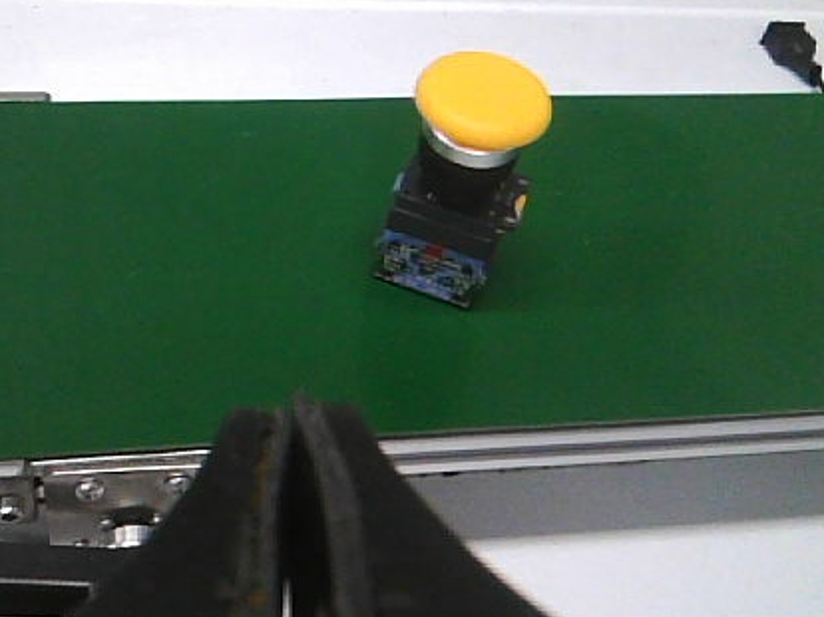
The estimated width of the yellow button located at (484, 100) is 0.037m.
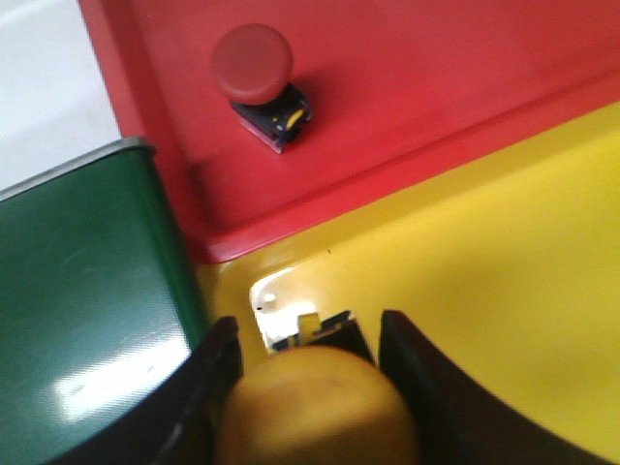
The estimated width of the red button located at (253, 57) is 0.037m.
